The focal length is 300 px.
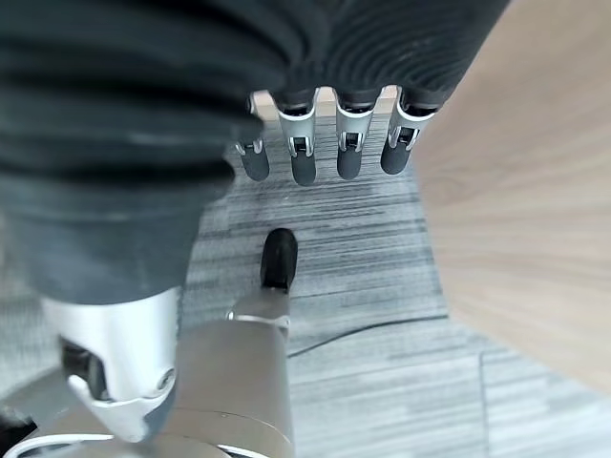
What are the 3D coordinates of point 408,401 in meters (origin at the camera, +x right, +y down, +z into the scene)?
(0.249, 0.335, 0.639)

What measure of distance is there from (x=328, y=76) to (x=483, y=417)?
2.742 ft

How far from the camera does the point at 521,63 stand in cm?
29.6

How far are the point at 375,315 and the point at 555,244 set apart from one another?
34.2 centimetres

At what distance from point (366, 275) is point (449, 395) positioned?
325mm

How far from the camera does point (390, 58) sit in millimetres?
63

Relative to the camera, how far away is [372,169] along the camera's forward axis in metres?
0.584

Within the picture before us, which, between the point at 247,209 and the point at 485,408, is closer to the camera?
the point at 247,209

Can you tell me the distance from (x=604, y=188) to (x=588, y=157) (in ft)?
0.098

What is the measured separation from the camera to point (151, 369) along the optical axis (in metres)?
0.103

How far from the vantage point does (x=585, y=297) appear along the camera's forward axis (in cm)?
31.0

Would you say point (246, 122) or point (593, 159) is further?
point (593, 159)

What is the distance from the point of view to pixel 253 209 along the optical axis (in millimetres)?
573

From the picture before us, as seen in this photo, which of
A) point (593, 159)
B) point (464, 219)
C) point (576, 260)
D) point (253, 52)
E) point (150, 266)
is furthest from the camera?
point (464, 219)

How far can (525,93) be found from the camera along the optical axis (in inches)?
11.91

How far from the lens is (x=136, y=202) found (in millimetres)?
62

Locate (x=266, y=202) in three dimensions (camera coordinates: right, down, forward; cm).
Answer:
(-4.5, -7.6, 57.4)

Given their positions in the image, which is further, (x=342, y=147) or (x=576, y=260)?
(x=576, y=260)

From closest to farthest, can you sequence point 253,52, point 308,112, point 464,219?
point 253,52, point 308,112, point 464,219

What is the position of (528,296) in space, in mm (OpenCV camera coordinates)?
(303, 68, 385)

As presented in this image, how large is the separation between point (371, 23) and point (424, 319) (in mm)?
658

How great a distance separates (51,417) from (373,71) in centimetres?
28.2

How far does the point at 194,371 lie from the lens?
0.225 m
